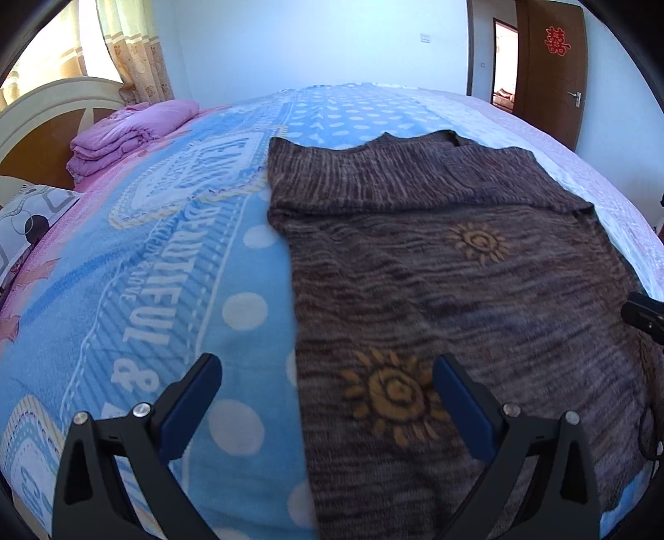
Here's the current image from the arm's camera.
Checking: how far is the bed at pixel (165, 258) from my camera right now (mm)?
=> Around 200 millimetres.
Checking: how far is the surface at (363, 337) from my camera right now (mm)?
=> Around 135 millimetres.
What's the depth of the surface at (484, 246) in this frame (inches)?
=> Around 6.9 inches.
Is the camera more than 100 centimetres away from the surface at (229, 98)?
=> Yes.
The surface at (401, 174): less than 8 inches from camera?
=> No.
